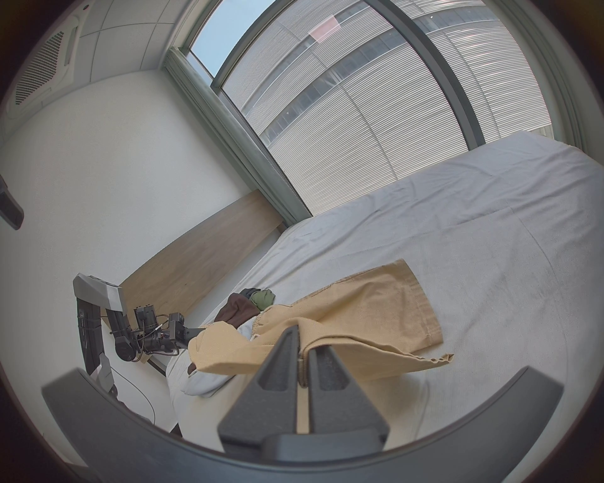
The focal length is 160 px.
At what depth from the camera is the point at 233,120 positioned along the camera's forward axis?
111.5cm

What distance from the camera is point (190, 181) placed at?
3.547ft

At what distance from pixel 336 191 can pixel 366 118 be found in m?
0.59

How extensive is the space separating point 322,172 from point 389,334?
1.22 metres

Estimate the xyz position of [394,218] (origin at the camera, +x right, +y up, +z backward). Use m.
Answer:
(0.351, 0.087, -0.558)

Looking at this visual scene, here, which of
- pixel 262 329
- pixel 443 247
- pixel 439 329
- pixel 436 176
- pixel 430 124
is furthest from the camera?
pixel 430 124

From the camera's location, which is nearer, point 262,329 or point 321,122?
point 262,329

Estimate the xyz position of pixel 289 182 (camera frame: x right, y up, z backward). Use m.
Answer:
(-0.102, 0.535, -1.419)

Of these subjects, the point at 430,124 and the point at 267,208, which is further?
the point at 267,208

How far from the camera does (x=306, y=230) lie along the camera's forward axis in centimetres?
112.1

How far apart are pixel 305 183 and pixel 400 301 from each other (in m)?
1.25

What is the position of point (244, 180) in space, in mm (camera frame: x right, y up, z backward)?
(-540, 578, -1454)

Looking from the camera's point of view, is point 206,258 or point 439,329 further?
point 206,258

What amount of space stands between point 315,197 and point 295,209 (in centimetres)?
19.9

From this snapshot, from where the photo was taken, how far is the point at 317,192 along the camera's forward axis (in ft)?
4.43

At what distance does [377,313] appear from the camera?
0.29 m

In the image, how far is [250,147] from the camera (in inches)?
47.00

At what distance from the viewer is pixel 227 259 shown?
1.07m

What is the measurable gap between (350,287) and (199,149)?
5.259ft

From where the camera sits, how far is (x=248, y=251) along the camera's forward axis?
1.20m

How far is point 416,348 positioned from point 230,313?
2.109 feet

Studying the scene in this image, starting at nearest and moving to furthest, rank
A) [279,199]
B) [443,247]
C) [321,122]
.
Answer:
[443,247] → [321,122] → [279,199]

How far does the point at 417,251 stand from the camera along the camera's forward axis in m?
0.36
